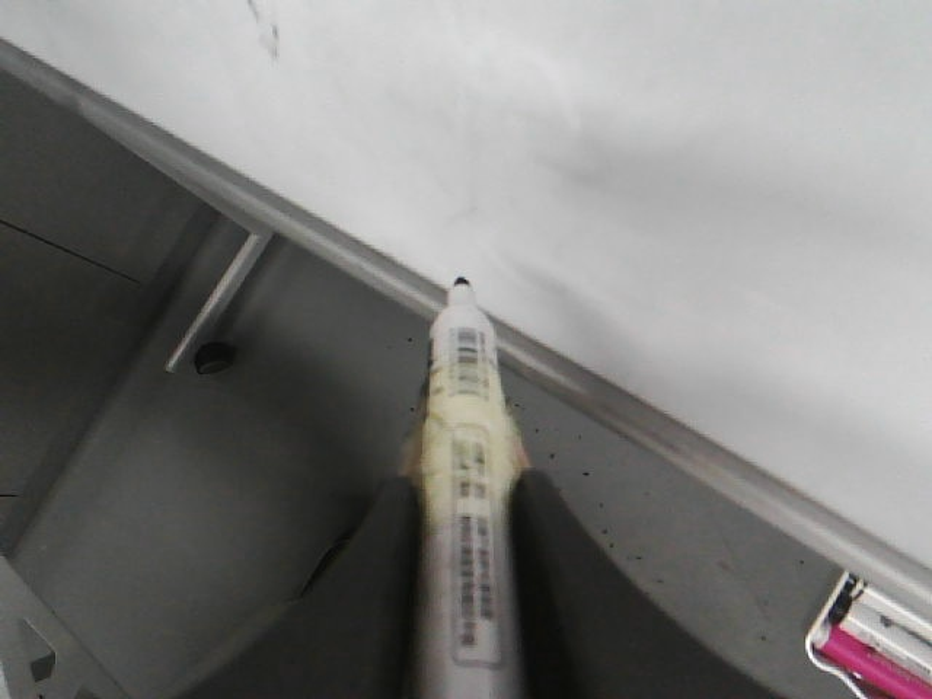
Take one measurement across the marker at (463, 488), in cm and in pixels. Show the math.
Actual size ≈ 1.3 cm
Endpoints: (421, 488), (510, 488)
Size in pixels = 510 − 421 = 89 px
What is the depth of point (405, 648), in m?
0.09
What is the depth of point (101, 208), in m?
1.10
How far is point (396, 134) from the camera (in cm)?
25.2
